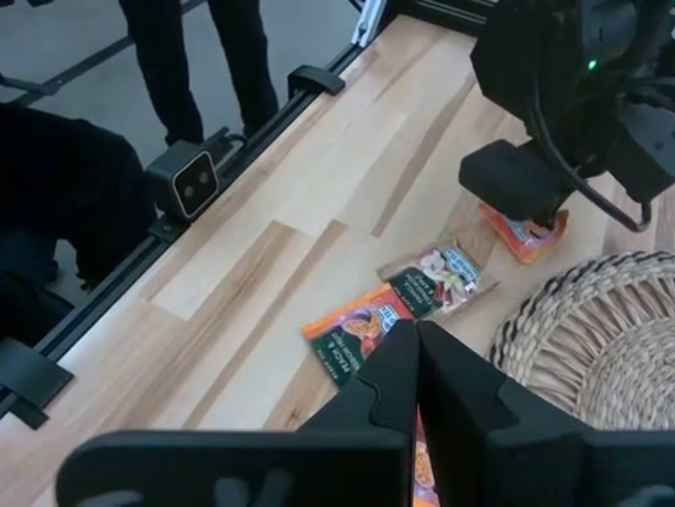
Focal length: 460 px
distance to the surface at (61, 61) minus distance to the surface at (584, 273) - 64.9 in
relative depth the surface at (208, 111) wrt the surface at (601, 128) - 59.0 in
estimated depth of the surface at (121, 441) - 1.4 in
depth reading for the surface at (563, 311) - 13.3 in
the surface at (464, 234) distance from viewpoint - 15.2 in
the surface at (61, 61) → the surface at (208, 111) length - 29.8 in
